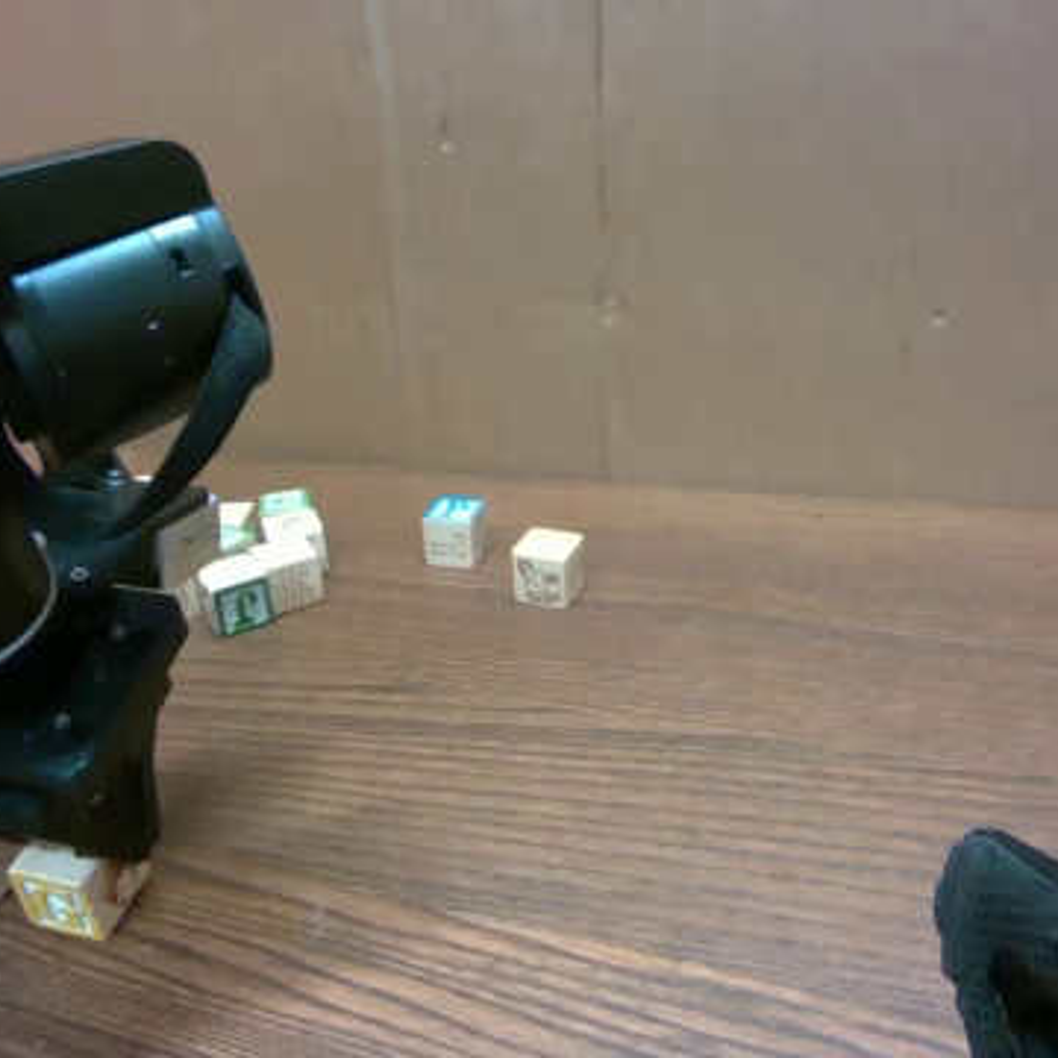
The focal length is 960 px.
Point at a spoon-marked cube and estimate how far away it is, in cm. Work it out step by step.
Location: (72, 886)
Edges: (11, 880), (129, 902)
Apparent size = √((129 - 11)² + (902 - 880)²) = 120 px
Actual size ≈ 3.9 cm
Depth = focal length · actual size / apparent size = 960 · 3.9 / 120 = 31.2 cm
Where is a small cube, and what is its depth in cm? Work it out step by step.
Location: (548, 553)
Edges: (548, 530), (548, 606)
Apparent size = 606 - 530 = 76 px
Actual size ≈ 4.0 cm
Depth = focal length · actual size / apparent size = 960 · 4.0 / 76 = 50.5 cm
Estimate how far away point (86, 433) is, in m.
0.220
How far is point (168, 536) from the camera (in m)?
0.315
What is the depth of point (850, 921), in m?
0.309
